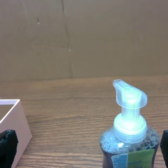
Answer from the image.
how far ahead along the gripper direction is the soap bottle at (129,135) Around 0.071m.
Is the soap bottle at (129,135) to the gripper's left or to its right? Right.
